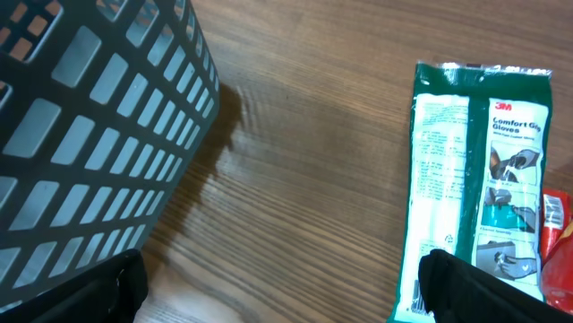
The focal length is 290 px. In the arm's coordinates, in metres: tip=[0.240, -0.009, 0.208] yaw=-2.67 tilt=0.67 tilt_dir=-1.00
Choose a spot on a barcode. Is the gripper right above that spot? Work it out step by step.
Barcode: at (553, 206)
Where the gripper would land: (301, 237)
Gap right in the image ≈ 0.248 m
Gap up in the image ≈ 0.032 m
Image right, in the arm's axes = (cos(yaw), sin(yaw)) = (cos(-2.67), sin(-2.67)) = (-0.891, -0.454)
Image up, in the arm's axes = (-sin(yaw), cos(yaw)) = (0.454, -0.891)
Move = gap right · image right + gap up · image up = 0.248 · (-0.891, -0.454) + 0.032 · (0.454, -0.891) = (-0.206, -0.141) m
Goal = tip + move = (0.240, -0.009) + (-0.206, -0.141) = (0.034, -0.150) m
Length of the move = √((-0.206)² + (-0.141)²) = 0.250 m
Lined up (within 0.02 m)? 0.250 ≥ 0.02, so no
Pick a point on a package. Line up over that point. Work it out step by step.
Package: at (480, 117)
Where the gripper would land: (301, 237)
Gap right in the image ≈ 0.186 m
Gap up in the image ≈ 0.123 m
Image right, in the arm's axes = (cos(yaw), sin(yaw)) = (cos(-2.67), sin(-2.67)) = (-0.891, -0.454)
Image up, in the arm's axes = (-sin(yaw), cos(yaw)) = (0.454, -0.891)
Move = gap right · image right + gap up · image up = 0.186 · (-0.891, -0.454) + 0.123 · (0.454, -0.891) = (-0.110, -0.194) m
Goal = tip + move = (0.240, -0.009) + (-0.110, -0.194) = (0.130, -0.203) m
Length of the move = √((-0.110)² + (-0.194)²) = 0.223 m
Lined up already (within 0.02 m)? 0.223 ≥ 0.02, so no
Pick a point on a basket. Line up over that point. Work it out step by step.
Basket: at (110, 79)
Where the gripper would land: (301, 237)
Gap right in the image ≈ -0.096 m
Gap up in the image ≈ 0.087 m
Image right, in the arm's axes = (cos(yaw), sin(yaw)) = (cos(-2.67), sin(-2.67)) = (-0.891, -0.454)
Image up, in the arm's axes = (-sin(yaw), cos(yaw)) = (0.454, -0.891)
Move = gap right · image right + gap up · image up = -0.096 · (-0.891, -0.454) + 0.087 · (0.454, -0.891) = (0.125, -0.034) m
Goal = tip + move = (0.240, -0.009) + (0.125, -0.034) = (0.365, -0.043) m
Length of the move = √(0.125² + (-0.034)²) = 0.130 m
Lined up already (within 0.02 m)? 0.130 ≥ 0.02, so no
